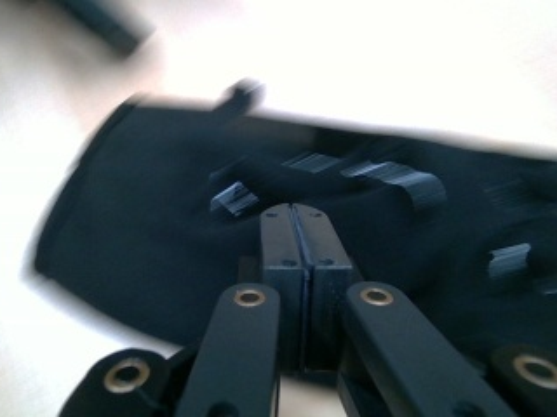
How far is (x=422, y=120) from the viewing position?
0.16m

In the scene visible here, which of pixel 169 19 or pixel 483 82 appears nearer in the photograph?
pixel 483 82

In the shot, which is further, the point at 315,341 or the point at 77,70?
the point at 77,70

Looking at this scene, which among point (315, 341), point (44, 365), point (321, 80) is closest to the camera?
point (315, 341)

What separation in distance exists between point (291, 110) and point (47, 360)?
128 mm

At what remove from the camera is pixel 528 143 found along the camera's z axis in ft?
0.50

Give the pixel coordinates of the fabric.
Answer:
(152,235)

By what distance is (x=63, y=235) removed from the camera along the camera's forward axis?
0.432 ft

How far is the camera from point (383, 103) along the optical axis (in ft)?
0.54

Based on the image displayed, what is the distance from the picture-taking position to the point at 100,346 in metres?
0.10

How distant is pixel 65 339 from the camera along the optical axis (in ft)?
0.34

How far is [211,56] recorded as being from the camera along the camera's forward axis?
18.0 cm

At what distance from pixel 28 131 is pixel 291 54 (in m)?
0.12

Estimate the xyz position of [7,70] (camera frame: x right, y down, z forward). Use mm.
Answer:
(-135, -69, 180)

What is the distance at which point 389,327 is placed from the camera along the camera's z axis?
0.202 feet

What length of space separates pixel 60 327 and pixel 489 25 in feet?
0.72

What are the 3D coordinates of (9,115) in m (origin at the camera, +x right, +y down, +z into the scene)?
(-0.124, -0.043, 0.167)

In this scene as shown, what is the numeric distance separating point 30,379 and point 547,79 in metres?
0.23
